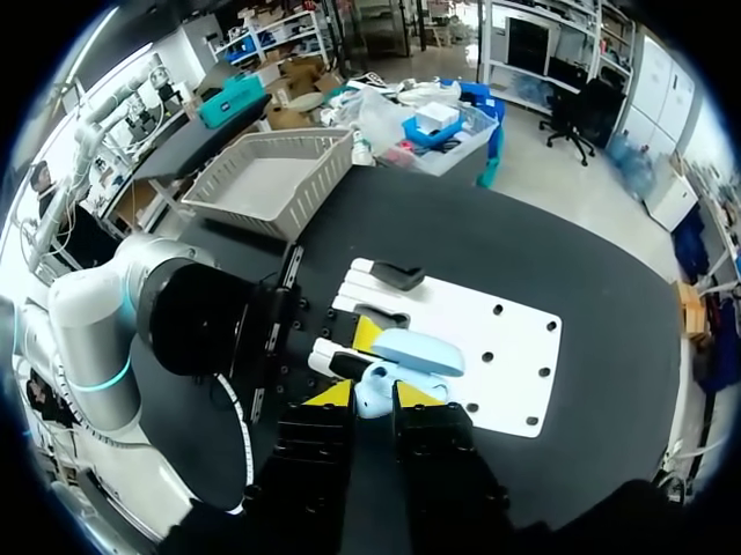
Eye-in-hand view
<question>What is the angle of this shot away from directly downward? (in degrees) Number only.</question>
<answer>30</answer>
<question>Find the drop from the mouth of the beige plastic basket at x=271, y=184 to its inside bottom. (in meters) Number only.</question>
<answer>0.078</answer>
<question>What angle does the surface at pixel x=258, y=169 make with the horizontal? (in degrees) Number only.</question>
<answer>3</answer>
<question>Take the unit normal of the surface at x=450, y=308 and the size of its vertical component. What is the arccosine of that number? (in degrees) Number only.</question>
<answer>1</answer>
